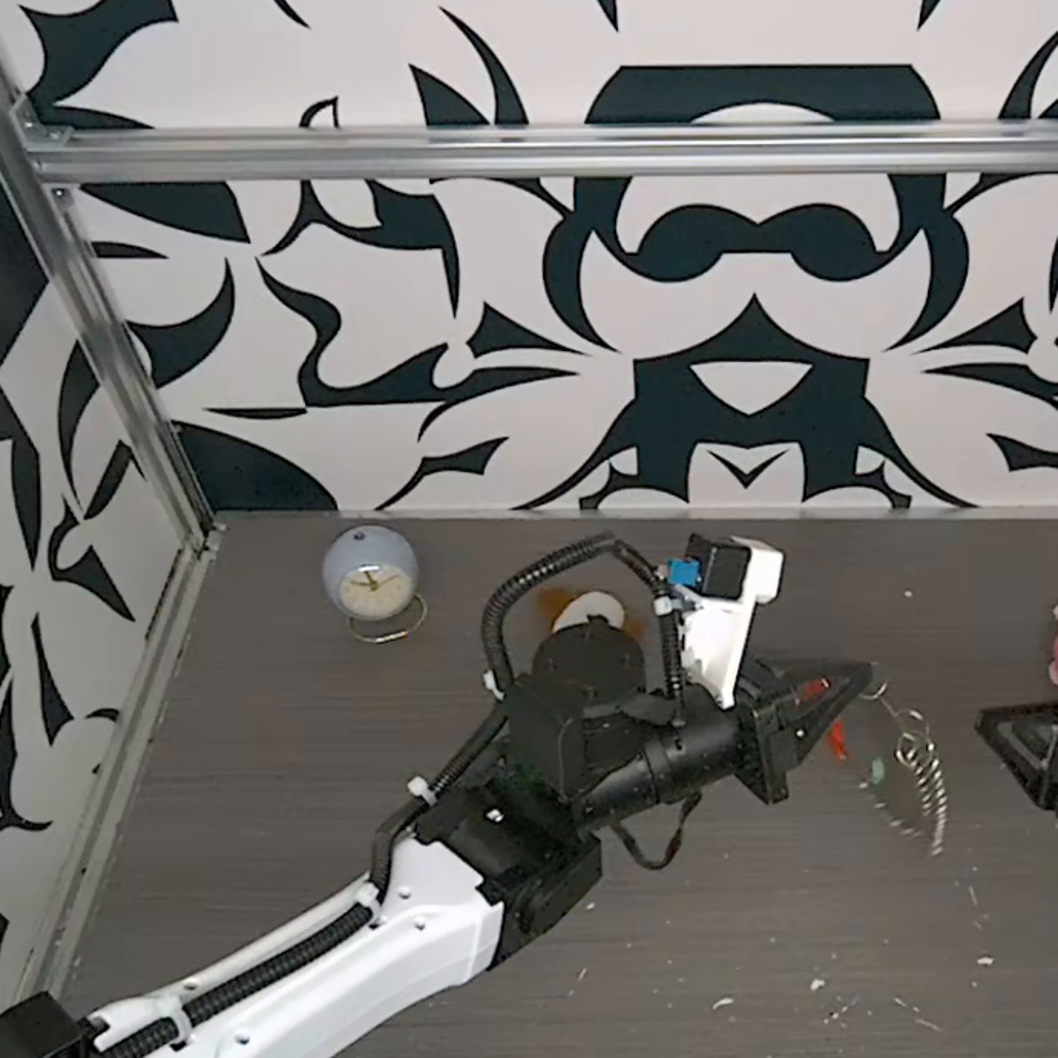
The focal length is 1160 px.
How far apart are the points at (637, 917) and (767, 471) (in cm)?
52.1
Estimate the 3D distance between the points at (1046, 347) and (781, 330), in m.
0.26
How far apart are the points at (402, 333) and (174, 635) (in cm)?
39.5
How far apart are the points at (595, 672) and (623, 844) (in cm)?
14.6
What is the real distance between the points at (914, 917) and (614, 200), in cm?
66.7
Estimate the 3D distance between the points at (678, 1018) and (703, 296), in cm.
64.2
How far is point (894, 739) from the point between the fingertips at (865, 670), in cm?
4.8
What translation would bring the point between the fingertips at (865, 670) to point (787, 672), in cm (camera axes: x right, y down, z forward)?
-5.2, -0.1, -4.7
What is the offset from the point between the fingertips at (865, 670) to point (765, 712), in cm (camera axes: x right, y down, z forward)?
-6.6, 2.0, -8.2
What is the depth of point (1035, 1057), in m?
0.88
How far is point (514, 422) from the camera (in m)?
1.20
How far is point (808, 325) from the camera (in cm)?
111.9
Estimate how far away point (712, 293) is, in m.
1.09
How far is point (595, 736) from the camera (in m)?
0.58
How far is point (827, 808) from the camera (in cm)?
84.4
